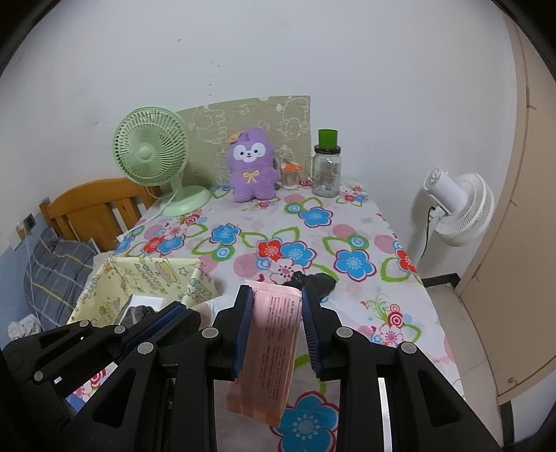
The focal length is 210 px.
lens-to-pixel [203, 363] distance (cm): 6.2
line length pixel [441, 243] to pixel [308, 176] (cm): 82.8
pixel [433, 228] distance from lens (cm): 63.1
